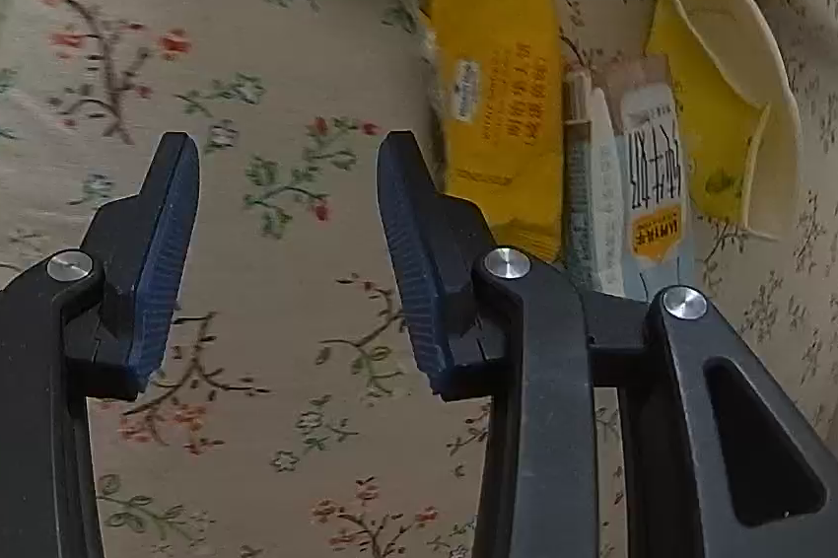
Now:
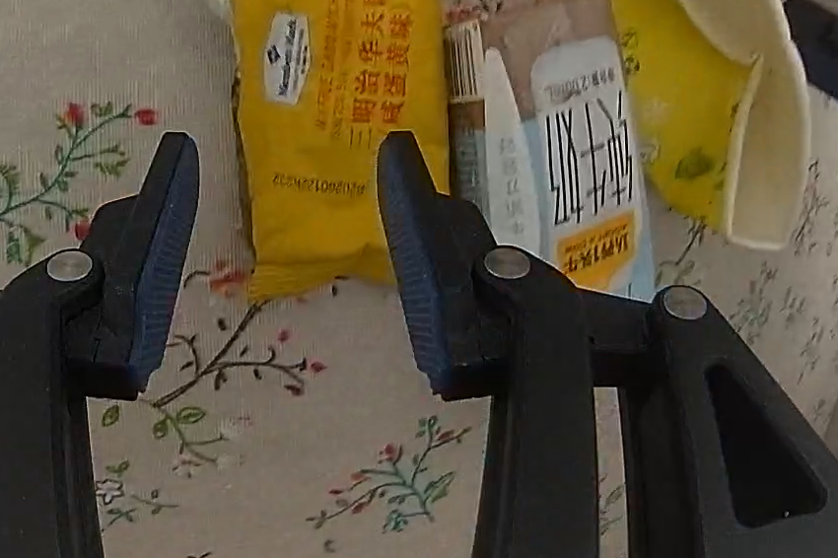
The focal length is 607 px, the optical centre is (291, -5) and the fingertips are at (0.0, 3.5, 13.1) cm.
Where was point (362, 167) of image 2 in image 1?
[510, 166]
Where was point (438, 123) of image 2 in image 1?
[557, 137]
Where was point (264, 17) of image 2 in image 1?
[453, 62]
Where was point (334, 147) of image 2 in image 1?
[494, 151]
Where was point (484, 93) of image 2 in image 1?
[591, 117]
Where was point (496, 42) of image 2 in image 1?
[600, 84]
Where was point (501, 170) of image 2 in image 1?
[600, 168]
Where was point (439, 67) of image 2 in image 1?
[559, 100]
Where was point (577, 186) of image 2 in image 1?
[646, 183]
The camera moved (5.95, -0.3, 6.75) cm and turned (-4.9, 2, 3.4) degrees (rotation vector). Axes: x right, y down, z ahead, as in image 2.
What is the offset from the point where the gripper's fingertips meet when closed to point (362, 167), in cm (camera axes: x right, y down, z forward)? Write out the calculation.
Match in image 1: (510, 166)
Lens distortion: too large to triangulate
Estimated depth ≈ 14.8 cm
Right of the camera = (x − centre x) × depth ÷ focal length = (362 − 291) × 14.8 ÷ 607 = 1.7 cm
Down from the camera = (y − centre y) × depth ÷ focal length = (167 − (-5)) × 14.8 ÷ 607 = 4.2 cm
From the fingertips = (right, down, depth) − fingertips = (1.7, 4.2, 14.8) − (0.0, 3.5, 13.1) = (1.7, 0.7, 1.7) cm
Between the fingers? maybe
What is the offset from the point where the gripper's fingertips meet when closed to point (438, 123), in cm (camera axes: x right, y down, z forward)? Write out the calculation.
Match in image 1: (557, 137)
Lens distortion: too large to triangulate
Estimated depth ≈ 15.3 cm
Right of the camera = (x − centre x) × depth ÷ focal length = (438 − 291) × 15.3 ÷ 607 = 3.7 cm
Down from the camera = (y − centre y) × depth ÷ focal length = (123 − (-5)) × 15.3 ÷ 607 = 3.2 cm
From the fingertips = (right, down, depth) − fingertips = (3.7, 3.2, 15.3) − (0.0, 3.5, 13.1) = (3.7, -0.3, 2.2) cm
Between the fingers? no
